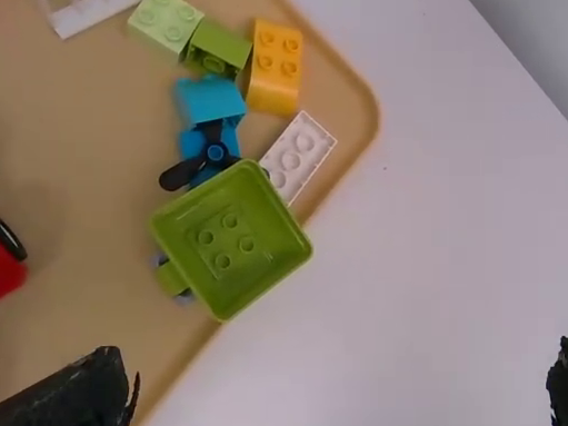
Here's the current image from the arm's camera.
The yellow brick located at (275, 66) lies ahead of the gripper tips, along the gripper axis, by 8.7 inches.
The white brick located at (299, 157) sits 8.0 inches from the gripper's fingertips.
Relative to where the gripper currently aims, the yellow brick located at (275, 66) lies 1.5 inches to the left and 1.4 inches up.
